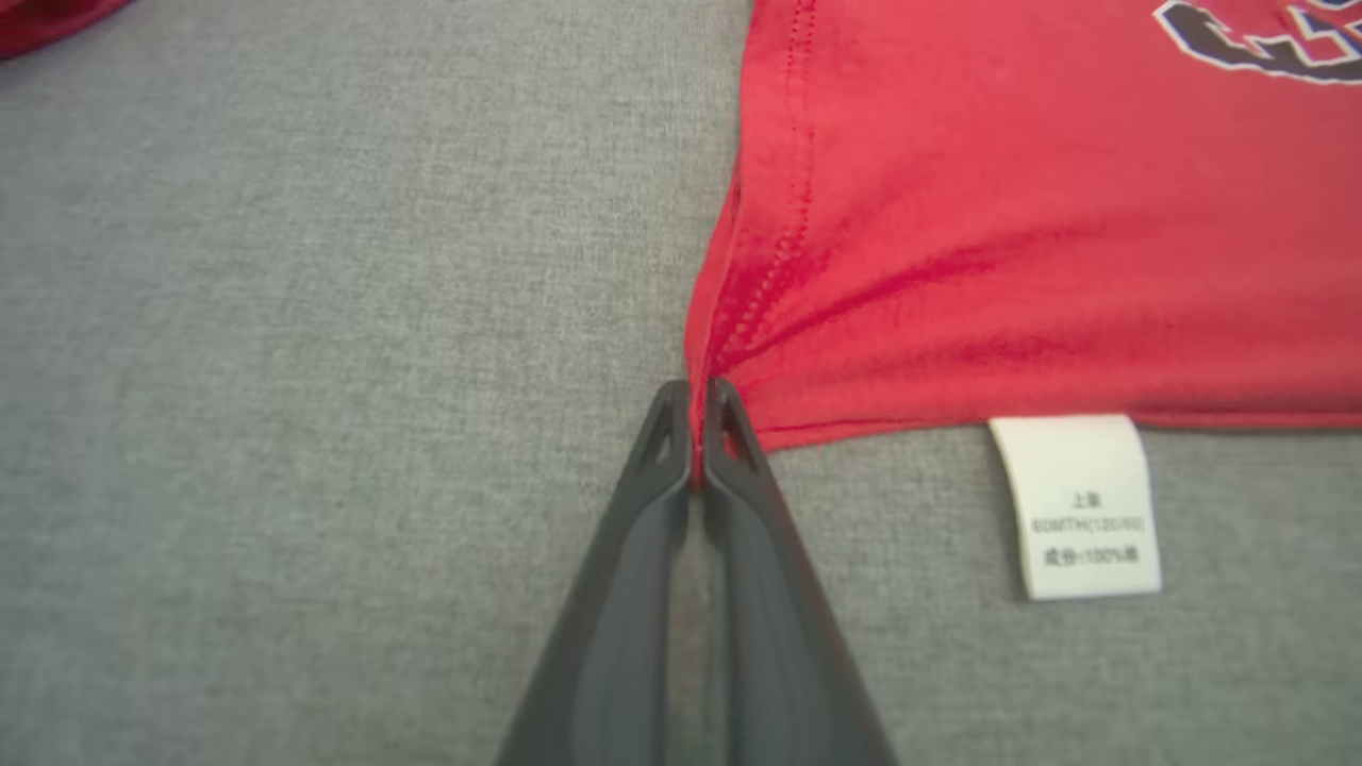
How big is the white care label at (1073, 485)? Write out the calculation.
True size ≈ 3.3 cm
Endpoints: (1064, 417), (1088, 598)
Size in pixels = √((1088 − 1064)² + (598 − 417)²) = 183 px
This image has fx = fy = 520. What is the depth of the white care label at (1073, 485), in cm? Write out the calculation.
Depth = focal length × true size / size in pixels = 520 × 3.3 / 183 = 9.4 cm
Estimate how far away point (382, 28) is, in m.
0.15
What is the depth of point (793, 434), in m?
0.10
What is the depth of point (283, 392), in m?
0.10
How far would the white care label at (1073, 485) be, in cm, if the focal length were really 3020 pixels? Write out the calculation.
Depth = focal length × true size / size in pixels = 3020 × 3.3 / 183 = 54.5 cm
